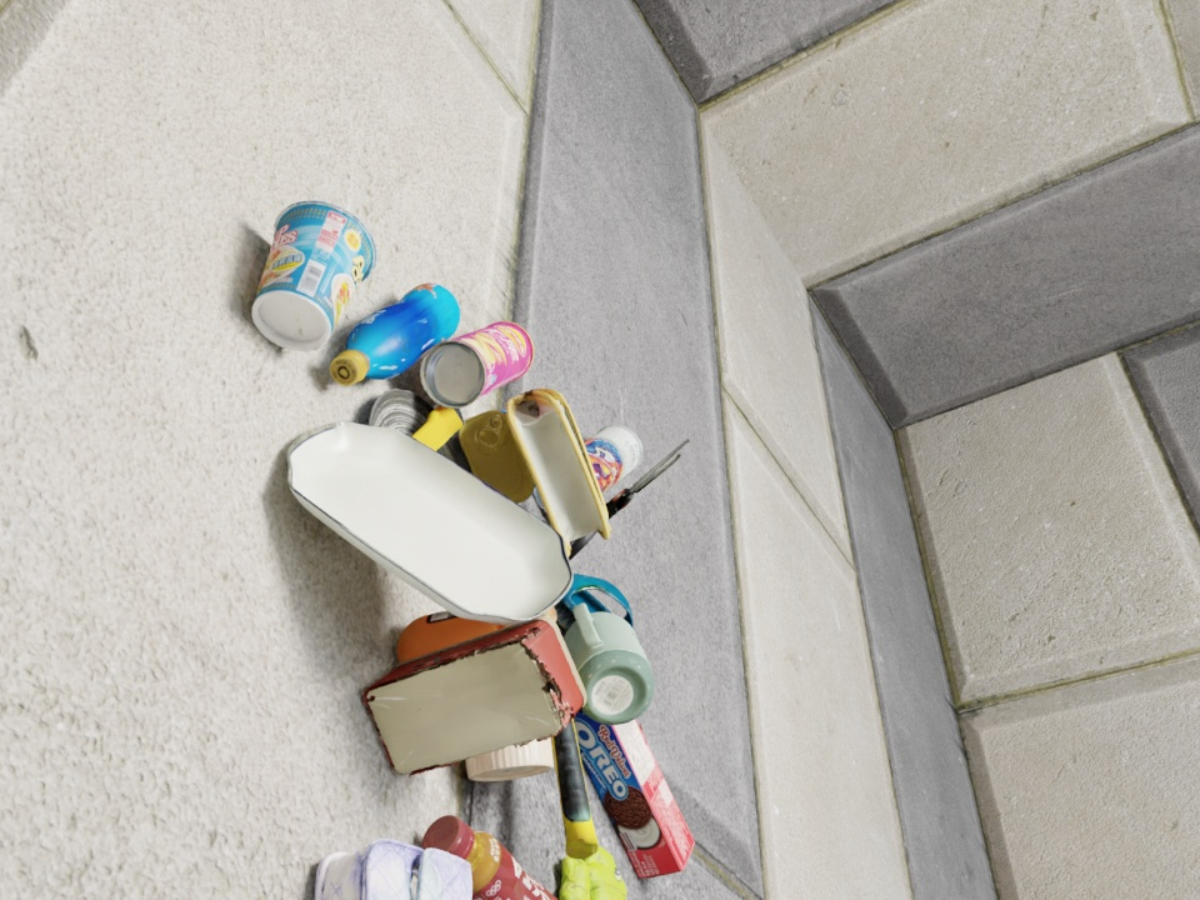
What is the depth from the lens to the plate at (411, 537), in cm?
97.0
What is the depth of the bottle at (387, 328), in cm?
113.3
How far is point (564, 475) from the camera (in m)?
1.178
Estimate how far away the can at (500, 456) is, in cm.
122.8
